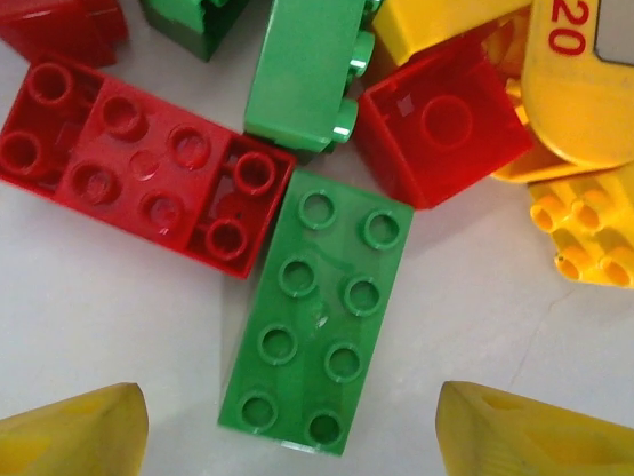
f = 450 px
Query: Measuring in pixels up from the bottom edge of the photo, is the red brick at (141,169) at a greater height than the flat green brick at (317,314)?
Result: yes
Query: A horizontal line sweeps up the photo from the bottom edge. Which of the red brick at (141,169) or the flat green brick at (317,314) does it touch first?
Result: the flat green brick
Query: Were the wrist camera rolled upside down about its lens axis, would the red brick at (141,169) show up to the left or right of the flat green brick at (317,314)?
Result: right
